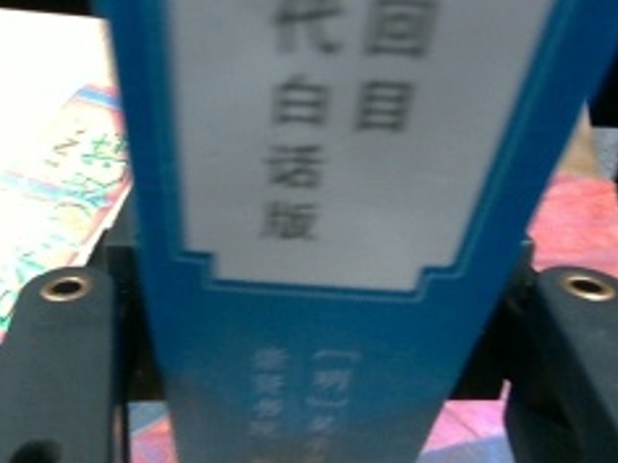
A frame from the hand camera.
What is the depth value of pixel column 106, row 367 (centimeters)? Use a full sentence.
From where the picture was taken, pixel column 106, row 367 is about 6.1 cm away.

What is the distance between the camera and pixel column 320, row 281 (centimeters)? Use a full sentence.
The distance between the lens and pixel column 320, row 281 is 6.4 cm.

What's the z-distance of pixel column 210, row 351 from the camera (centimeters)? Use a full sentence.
The camera sees pixel column 210, row 351 at a depth of 7.3 cm.

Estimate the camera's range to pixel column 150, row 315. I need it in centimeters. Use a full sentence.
The distance between the lens and pixel column 150, row 315 is 6.9 cm.

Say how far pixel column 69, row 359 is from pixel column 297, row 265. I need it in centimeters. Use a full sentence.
Pixel column 69, row 359 and pixel column 297, row 265 sit about 2.8 cm from each other.

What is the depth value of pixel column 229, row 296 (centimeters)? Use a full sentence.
The distance between the lens and pixel column 229, row 296 is 6.6 cm.

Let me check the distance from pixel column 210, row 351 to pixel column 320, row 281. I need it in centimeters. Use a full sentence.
Taking depth into account, pixel column 210, row 351 and pixel column 320, row 281 are 2.0 cm apart.

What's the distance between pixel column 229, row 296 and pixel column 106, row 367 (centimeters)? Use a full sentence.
The actual distance between pixel column 229, row 296 and pixel column 106, row 367 is close to 1.6 cm.

